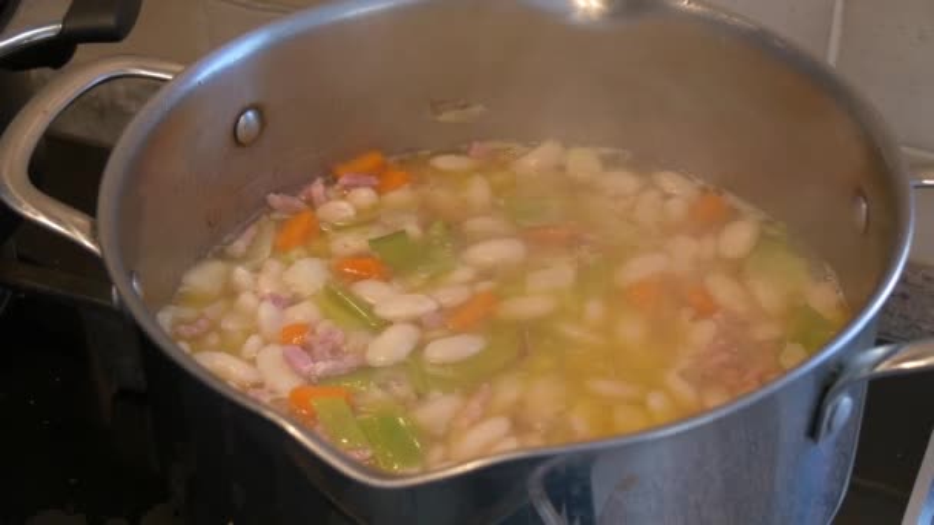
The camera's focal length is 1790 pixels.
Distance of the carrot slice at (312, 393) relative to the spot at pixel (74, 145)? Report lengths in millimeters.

231 millimeters

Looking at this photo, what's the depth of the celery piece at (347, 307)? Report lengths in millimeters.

557 millimeters

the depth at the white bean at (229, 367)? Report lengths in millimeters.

531 millimeters

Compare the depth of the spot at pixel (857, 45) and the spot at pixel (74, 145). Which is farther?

The spot at pixel (74, 145)

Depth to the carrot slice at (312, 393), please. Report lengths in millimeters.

521 millimeters

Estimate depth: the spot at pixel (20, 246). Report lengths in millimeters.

628 millimeters

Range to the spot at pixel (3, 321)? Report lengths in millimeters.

595 millimeters

